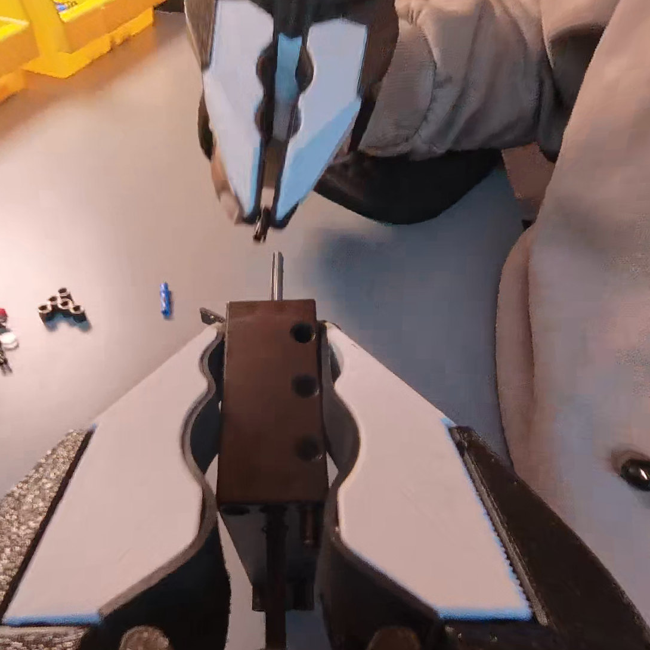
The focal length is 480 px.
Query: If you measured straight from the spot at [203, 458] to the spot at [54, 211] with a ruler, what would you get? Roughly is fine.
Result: 31 cm
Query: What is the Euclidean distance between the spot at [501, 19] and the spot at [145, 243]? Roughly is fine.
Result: 29 cm
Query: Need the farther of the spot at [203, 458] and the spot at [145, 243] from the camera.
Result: the spot at [145, 243]
